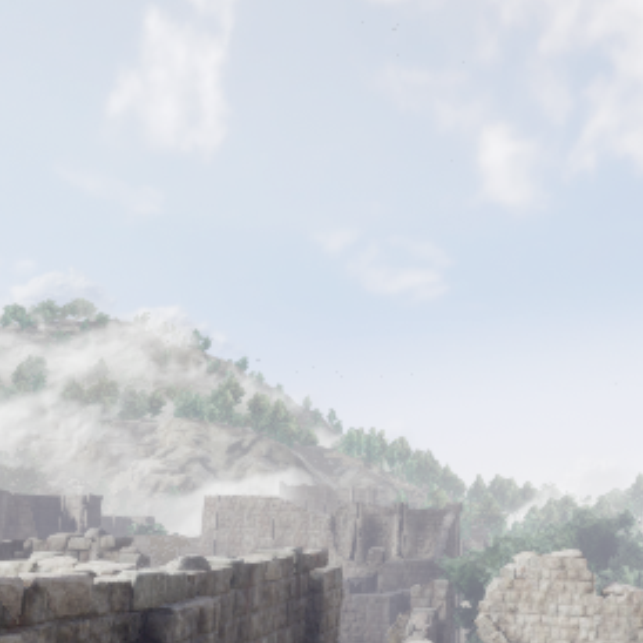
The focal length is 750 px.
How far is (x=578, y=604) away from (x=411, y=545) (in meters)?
53.6

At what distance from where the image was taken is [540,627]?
16503 mm

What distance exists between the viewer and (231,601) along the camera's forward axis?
11085mm

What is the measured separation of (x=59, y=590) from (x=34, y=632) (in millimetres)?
468

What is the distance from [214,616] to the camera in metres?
9.98

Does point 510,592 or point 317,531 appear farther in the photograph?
point 317,531

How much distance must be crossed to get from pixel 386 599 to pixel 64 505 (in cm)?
4330

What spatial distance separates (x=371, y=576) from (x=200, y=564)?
164 feet

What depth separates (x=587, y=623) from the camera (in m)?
16.2

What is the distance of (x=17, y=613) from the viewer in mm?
7167

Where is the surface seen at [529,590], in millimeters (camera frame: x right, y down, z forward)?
(4911, 6422, 16816)

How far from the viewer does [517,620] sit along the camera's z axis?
16.7m

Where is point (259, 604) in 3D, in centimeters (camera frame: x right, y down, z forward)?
(-90, 462, 1201)

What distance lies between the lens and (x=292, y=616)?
1331 centimetres

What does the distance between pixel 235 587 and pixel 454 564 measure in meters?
39.4

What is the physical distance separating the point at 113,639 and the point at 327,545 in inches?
2152

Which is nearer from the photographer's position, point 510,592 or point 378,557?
point 510,592

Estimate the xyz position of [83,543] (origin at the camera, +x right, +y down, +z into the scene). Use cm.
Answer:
(-625, 622, 2105)

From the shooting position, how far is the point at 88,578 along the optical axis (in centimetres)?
804

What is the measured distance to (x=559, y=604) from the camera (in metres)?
16.5
